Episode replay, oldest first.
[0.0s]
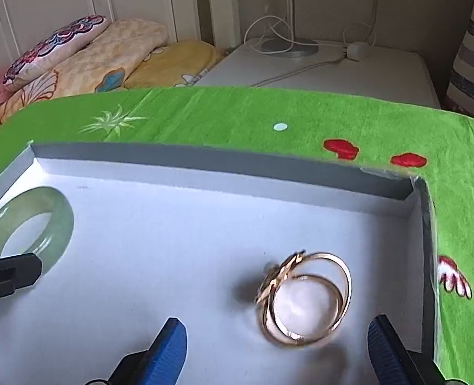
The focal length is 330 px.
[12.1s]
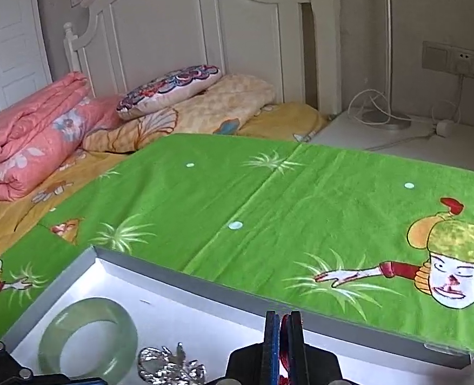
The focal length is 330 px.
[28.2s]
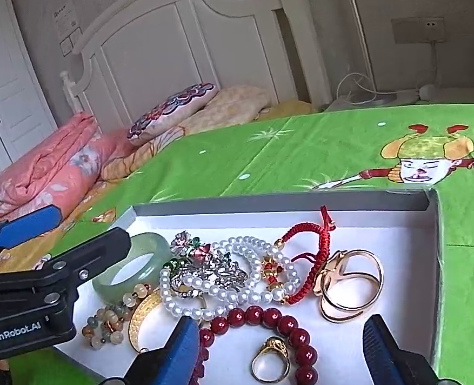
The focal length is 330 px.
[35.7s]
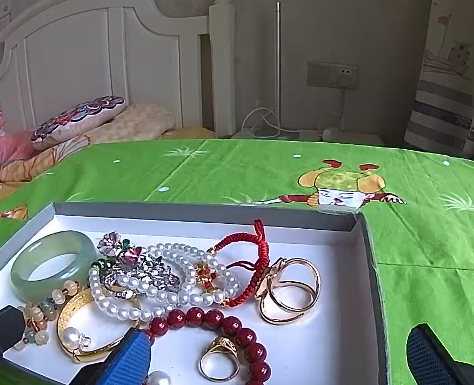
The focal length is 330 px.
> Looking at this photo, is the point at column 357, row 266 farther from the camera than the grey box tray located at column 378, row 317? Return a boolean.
true
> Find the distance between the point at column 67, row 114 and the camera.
101.2cm
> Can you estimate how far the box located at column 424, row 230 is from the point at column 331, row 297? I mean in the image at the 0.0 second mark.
5.3cm
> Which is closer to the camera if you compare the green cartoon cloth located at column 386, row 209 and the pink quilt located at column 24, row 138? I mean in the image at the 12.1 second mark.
the green cartoon cloth
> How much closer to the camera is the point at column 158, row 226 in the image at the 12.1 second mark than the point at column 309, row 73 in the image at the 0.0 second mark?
36.0cm
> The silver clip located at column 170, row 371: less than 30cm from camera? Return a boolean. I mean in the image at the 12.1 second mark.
true
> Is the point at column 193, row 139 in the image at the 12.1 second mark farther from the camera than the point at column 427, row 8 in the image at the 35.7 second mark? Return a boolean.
false
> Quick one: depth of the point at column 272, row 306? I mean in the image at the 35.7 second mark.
19.3cm
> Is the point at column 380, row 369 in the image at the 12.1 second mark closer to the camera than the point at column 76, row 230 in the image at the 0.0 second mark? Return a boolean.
true
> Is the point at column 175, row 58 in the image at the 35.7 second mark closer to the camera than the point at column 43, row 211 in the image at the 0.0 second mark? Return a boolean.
false
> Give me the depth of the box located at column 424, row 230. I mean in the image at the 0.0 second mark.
13.0cm
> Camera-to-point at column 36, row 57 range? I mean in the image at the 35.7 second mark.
131.2cm
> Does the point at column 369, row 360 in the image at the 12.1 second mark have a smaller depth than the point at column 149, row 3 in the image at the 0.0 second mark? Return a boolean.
true
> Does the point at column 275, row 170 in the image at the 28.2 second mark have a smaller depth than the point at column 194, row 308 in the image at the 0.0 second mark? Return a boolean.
false
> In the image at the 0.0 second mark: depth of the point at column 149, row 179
21.6cm
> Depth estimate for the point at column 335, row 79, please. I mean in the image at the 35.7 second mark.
107.7cm
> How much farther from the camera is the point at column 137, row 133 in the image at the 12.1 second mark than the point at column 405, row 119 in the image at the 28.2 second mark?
60.6cm
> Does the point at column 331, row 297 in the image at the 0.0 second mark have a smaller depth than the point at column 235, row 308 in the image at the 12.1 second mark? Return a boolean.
true
